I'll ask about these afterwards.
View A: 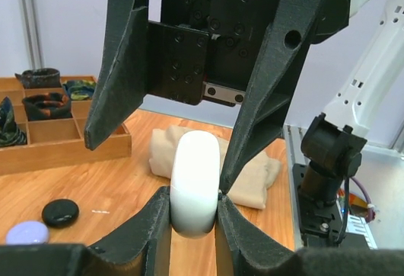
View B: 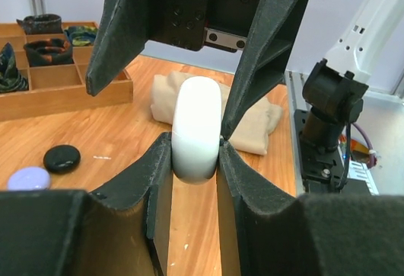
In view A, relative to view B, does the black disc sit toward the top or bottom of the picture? Bottom.
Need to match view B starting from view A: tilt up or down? Down.
